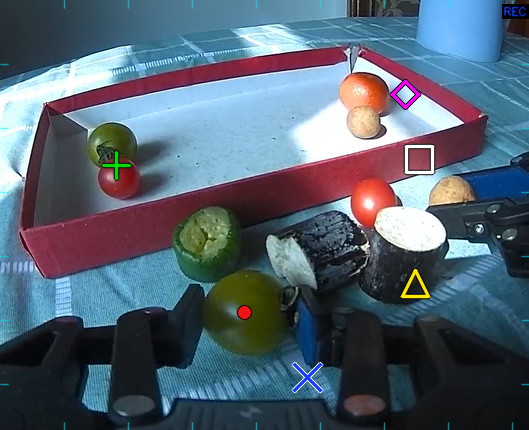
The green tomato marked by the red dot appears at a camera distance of 0.14 meters.
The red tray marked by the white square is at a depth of 0.24 meters.
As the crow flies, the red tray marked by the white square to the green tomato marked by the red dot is 0.17 meters.
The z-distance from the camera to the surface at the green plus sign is 0.22 meters.
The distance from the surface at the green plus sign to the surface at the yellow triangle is 0.18 meters.
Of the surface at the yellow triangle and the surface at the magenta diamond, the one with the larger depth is the surface at the magenta diamond.
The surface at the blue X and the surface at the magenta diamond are 0.29 meters apart.
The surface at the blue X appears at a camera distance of 0.14 meters.
